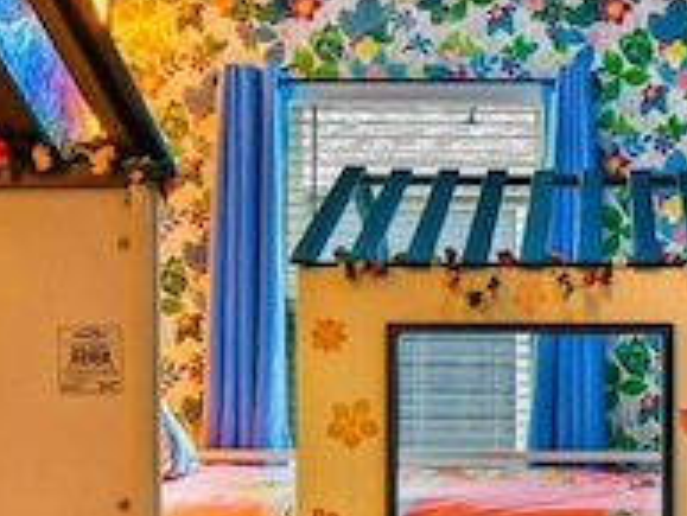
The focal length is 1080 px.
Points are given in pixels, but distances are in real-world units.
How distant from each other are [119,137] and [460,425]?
1267 millimetres

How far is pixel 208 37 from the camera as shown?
4.26 meters

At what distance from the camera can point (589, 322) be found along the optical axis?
8.75 ft

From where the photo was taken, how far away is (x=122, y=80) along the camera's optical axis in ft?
6.28

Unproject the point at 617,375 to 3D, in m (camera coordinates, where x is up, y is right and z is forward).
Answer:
(-0.30, 0.69, 2.65)

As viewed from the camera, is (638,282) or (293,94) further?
(293,94)

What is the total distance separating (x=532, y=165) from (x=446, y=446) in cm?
152

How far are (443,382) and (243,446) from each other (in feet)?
4.79

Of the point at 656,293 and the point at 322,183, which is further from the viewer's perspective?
the point at 322,183

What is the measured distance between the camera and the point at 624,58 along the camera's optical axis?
3.89 metres

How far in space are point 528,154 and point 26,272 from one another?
239 cm

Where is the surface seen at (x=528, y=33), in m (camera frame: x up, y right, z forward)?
(0.83, 0.69, 3.98)

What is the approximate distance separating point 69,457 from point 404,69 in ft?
8.09

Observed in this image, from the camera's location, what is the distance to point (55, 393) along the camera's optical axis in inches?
77.1

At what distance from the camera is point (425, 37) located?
13.3ft

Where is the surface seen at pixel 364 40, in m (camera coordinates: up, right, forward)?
(0.81, 0.10, 4.13)

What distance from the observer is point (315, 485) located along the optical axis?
9.22 feet

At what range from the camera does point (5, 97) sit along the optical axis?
1.93 metres

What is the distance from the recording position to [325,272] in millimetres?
2850

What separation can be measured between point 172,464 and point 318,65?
1.52 metres
